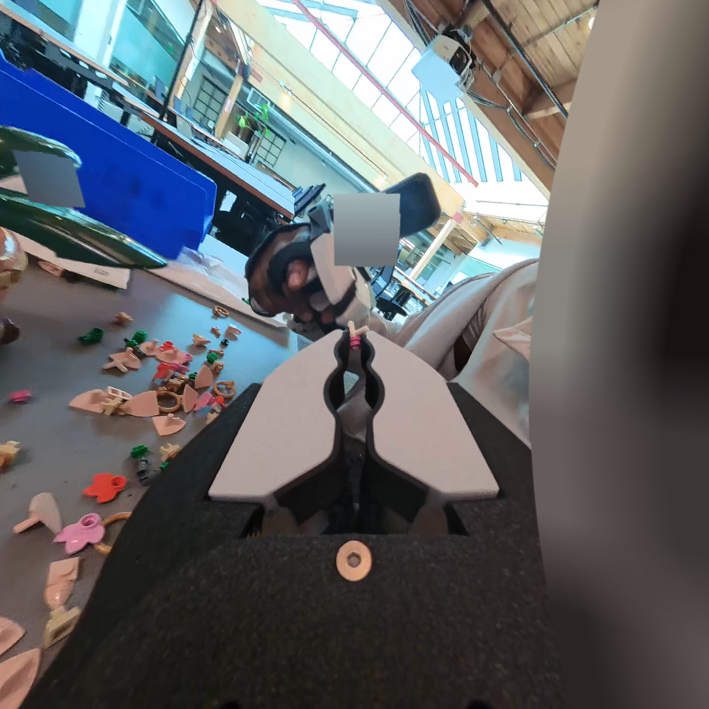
i need the depth for point (x=439, y=507)
[cm]
=> 6.2 cm.
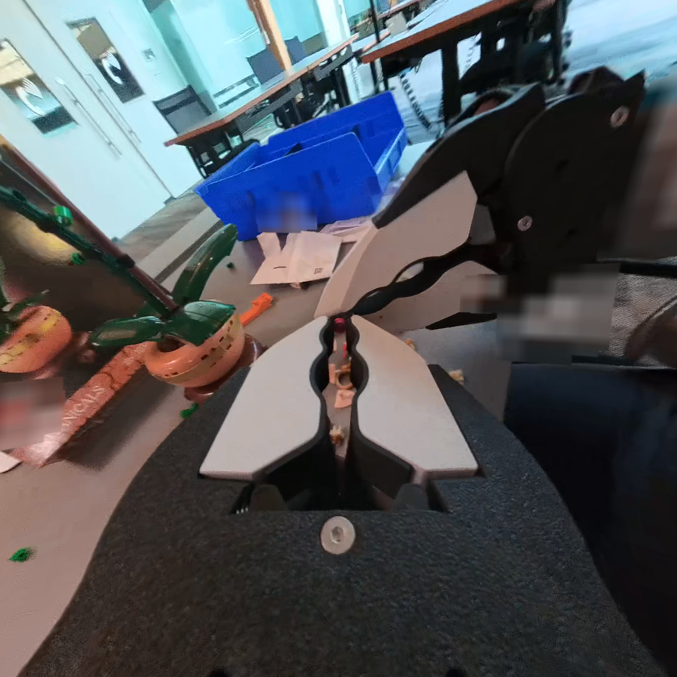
i need the depth for the grey table located at (x=73, y=494)
[cm]
=> 25.6 cm.
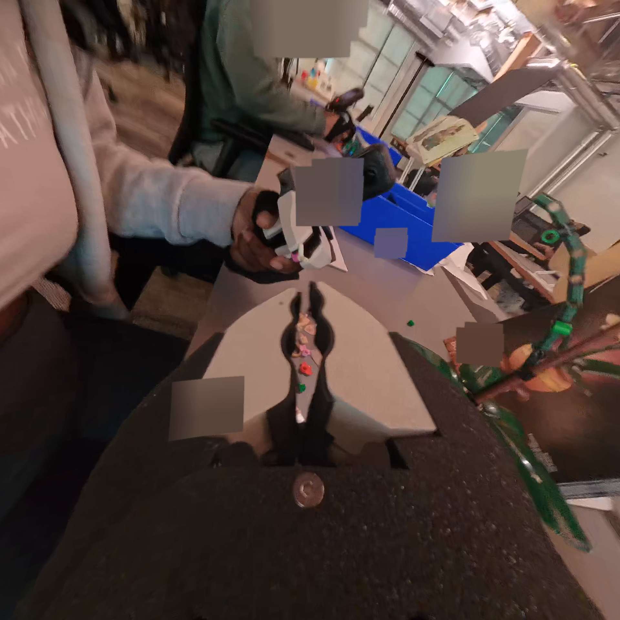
i need the depth for the partly built green lego stem located at (x=570, y=302)
[cm]
=> 16.8 cm.
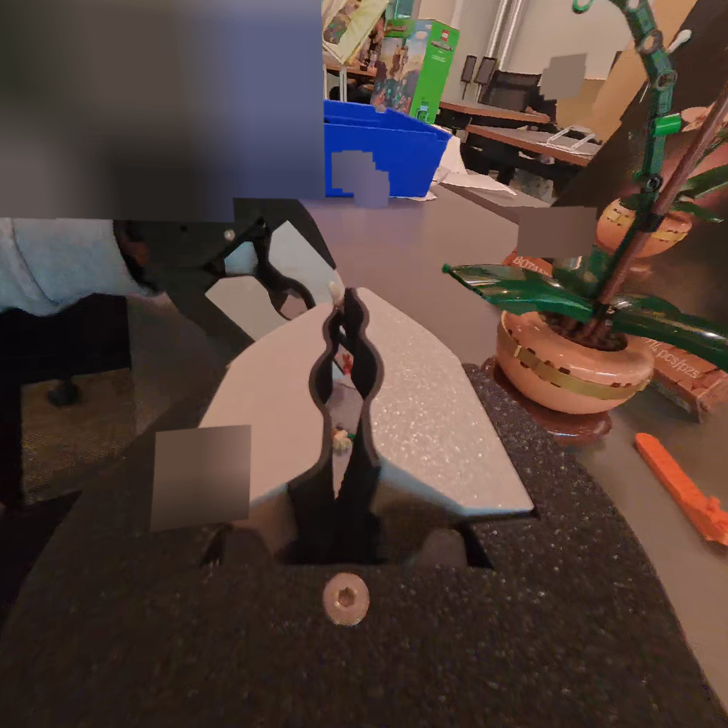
i need the depth for point (x=683, y=364)
[cm]
=> 26.5 cm.
